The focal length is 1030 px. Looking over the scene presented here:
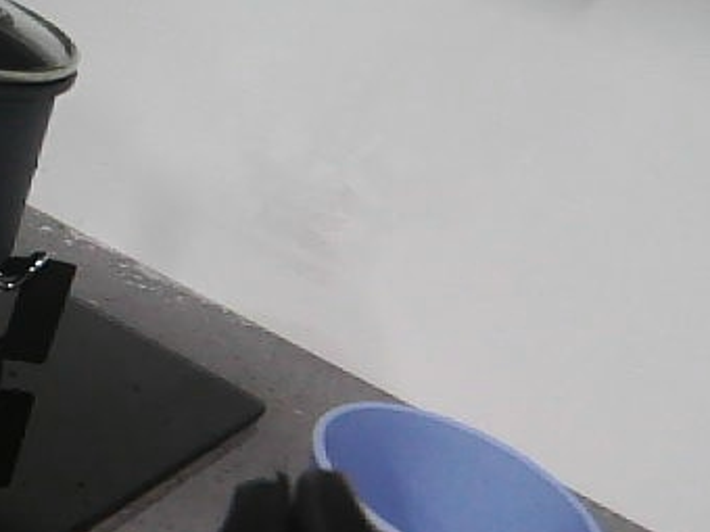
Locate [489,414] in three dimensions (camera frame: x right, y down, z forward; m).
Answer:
(0.073, 0.081, 0.567)

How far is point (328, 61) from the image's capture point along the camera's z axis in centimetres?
56.6

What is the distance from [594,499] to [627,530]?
2.3 cm

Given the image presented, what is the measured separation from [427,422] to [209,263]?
319mm

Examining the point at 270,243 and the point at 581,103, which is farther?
the point at 270,243

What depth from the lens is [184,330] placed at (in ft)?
1.85

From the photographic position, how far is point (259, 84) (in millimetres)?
583

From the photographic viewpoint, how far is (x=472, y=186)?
54.9 centimetres

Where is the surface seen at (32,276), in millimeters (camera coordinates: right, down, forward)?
(-132, 4, 413)

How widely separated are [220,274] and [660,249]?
0.25 meters

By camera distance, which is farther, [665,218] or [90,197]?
[90,197]

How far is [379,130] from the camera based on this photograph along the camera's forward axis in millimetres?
562

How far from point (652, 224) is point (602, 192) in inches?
1.12

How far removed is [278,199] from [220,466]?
0.19 meters

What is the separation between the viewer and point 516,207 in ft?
1.78

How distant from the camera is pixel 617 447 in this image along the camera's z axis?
0.55 m

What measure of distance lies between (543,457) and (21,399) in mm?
280

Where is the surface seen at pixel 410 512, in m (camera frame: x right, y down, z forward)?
(0.017, 0.076, 0.320)

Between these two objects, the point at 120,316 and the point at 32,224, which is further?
the point at 32,224

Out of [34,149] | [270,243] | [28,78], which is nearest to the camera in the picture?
[28,78]

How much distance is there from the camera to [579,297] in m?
0.54

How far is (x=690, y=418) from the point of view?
53.0 cm

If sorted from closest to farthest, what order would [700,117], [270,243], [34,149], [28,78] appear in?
[28,78]
[34,149]
[700,117]
[270,243]
